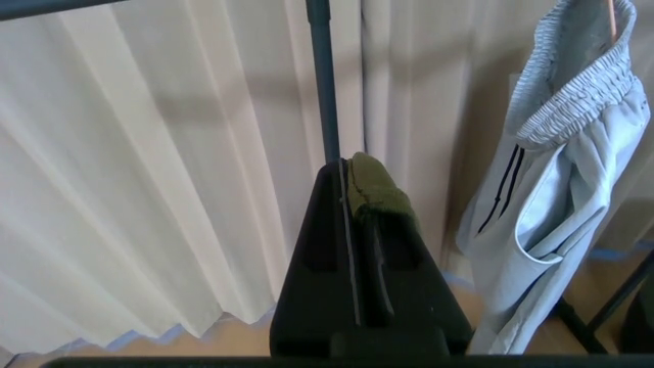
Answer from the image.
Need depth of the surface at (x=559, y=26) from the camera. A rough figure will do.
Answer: 41 centimetres.
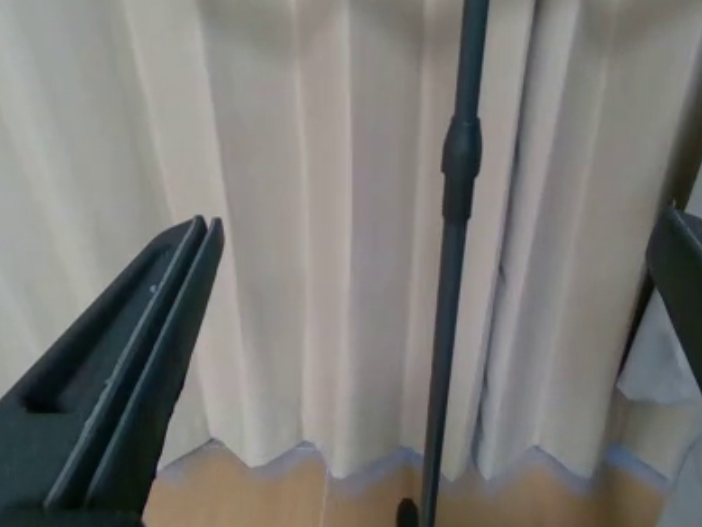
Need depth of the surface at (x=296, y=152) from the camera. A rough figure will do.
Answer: 80 centimetres.
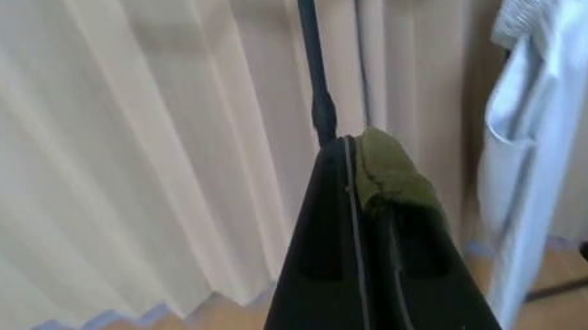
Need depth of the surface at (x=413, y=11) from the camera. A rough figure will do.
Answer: 76 centimetres.
